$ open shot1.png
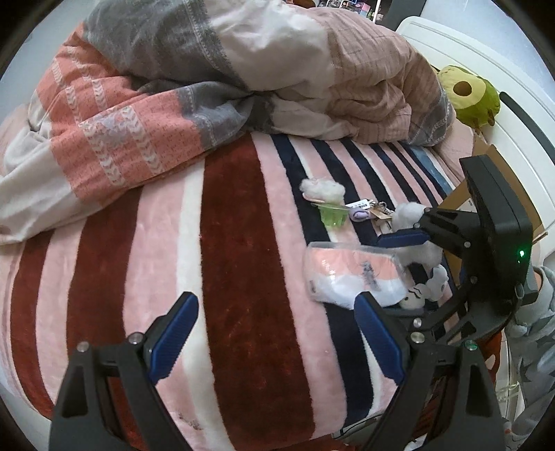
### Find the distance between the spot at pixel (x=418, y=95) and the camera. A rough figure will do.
It's roughly 33cm from the lens.

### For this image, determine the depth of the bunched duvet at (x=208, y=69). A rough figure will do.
Roughly 21cm.

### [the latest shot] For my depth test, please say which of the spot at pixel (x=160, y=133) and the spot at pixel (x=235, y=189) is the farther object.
It would be the spot at pixel (x=235, y=189).

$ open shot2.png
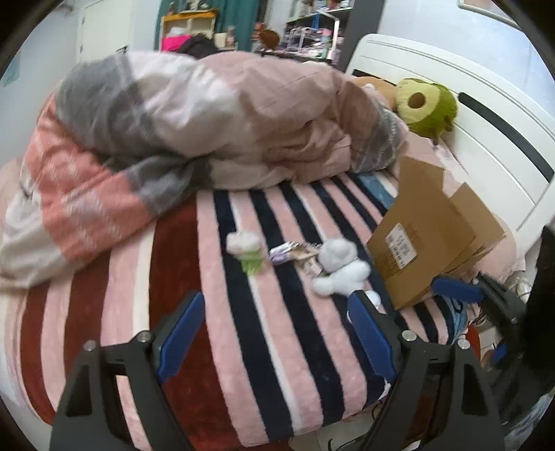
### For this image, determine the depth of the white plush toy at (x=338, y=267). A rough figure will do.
Estimated at 27cm.

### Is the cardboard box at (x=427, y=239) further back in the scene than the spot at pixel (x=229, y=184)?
No

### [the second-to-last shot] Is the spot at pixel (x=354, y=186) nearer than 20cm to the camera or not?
No

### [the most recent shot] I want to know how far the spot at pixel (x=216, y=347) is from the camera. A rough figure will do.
Looks like 21cm.

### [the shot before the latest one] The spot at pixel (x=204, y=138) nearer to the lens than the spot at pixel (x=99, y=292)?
No

